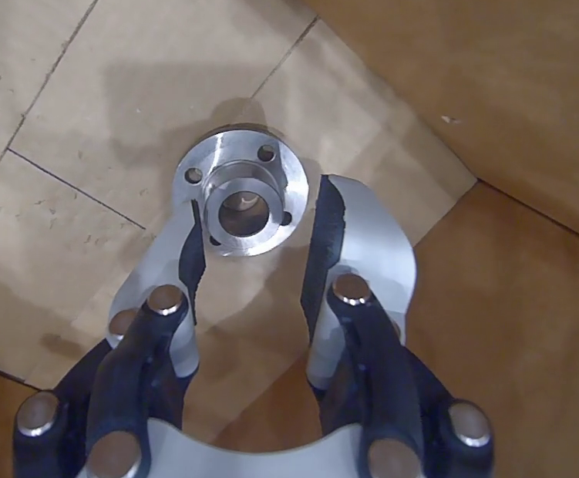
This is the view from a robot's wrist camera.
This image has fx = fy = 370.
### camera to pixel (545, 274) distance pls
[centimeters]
13.6cm

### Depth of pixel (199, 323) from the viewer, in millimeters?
187mm

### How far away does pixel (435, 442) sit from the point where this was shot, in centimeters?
7.0cm

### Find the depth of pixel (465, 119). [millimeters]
114mm

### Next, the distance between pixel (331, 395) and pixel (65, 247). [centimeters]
13.0cm

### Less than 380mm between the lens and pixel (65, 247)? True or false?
True

